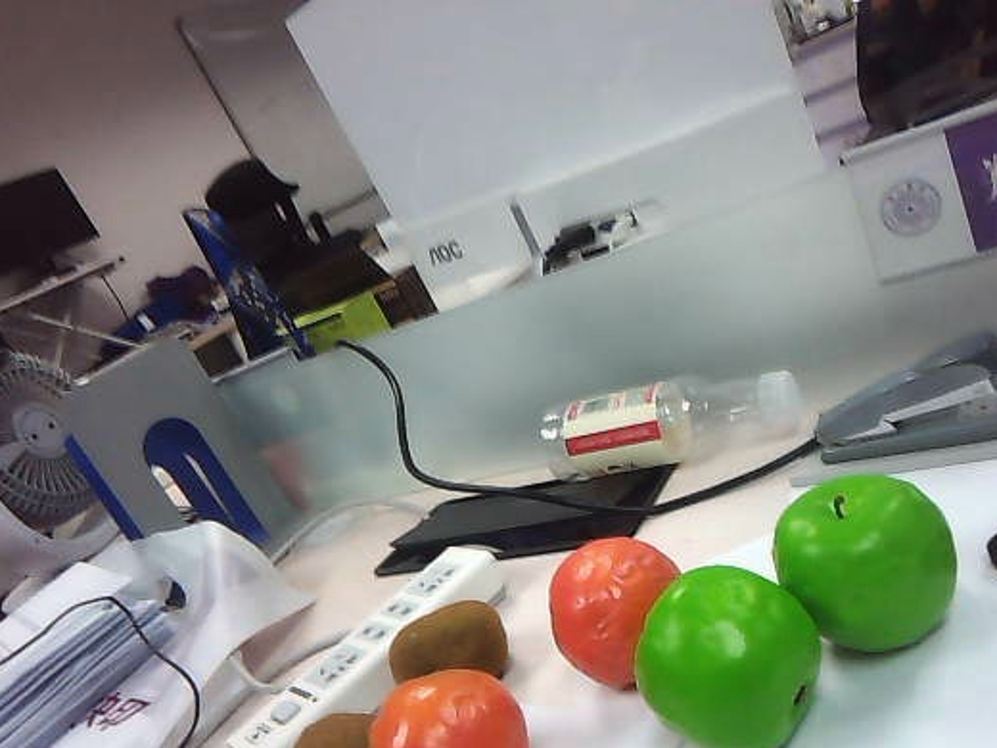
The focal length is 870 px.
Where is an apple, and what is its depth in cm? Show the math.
Position in the image: (865, 551)
Endpoints: (813, 488), (929, 631)
Apparent size = √((929 - 813)² + (631 - 488)²) = 184 px
Physical size ≈ 8.1 cm
Depth = focal length · physical size / apparent size = 870 · 8.1 / 184 = 38.3 cm
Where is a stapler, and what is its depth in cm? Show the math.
Position in the image: (946, 401)
Endpoints: (924, 358), (938, 445)
Apparent size = √((938 - 924)² + (445 - 358)²) = 88 px
Physical size ≈ 5.4 cm
Depth = focal length · physical size / apparent size = 870 · 5.4 / 88 = 53.4 cm
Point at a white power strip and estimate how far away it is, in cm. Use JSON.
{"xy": [349, 681], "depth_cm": 53.8}
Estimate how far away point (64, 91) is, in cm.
385.9
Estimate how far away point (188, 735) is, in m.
0.615
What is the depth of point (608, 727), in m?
0.447
